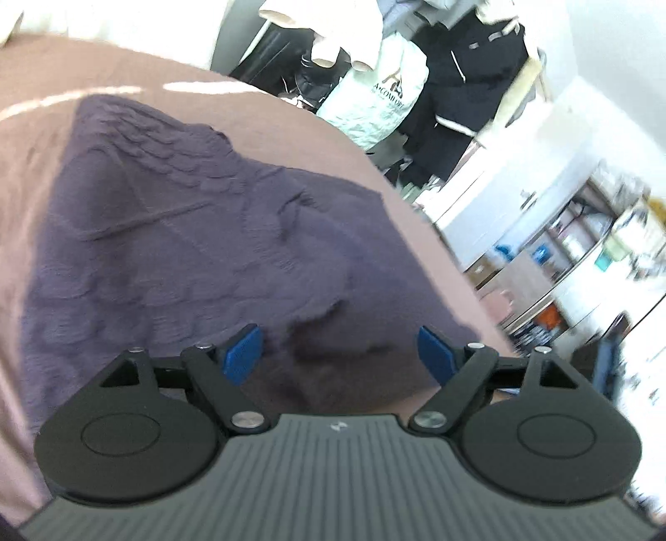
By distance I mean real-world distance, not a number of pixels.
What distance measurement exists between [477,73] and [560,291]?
2724 mm

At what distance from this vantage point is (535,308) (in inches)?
118.71

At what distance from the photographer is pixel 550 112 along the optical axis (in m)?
2.41

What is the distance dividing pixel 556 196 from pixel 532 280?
100.8 centimetres

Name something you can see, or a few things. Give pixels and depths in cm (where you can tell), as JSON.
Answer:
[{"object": "dark purple cable-knit sweater", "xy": [187, 233]}, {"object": "white printed bag", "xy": [379, 96], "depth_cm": 120.3}, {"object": "mauve bed cover", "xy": [38, 137]}]

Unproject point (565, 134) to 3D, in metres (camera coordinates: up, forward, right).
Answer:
(1.439, 2.370, 2.415)

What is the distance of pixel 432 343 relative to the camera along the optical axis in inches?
4.89

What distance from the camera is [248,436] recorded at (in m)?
0.06

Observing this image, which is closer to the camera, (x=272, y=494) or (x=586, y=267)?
(x=272, y=494)

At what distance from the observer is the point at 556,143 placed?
8.052 ft

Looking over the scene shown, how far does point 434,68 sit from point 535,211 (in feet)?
7.67

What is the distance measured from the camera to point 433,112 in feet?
5.13

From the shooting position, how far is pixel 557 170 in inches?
99.29

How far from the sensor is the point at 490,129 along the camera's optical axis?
1.55 m

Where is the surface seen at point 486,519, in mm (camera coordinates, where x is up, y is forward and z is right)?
(-40, 34, 24)

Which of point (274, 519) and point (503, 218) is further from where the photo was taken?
point (503, 218)

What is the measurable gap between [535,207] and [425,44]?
2.39 meters

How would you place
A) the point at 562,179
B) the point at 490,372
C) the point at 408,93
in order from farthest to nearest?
the point at 562,179, the point at 408,93, the point at 490,372
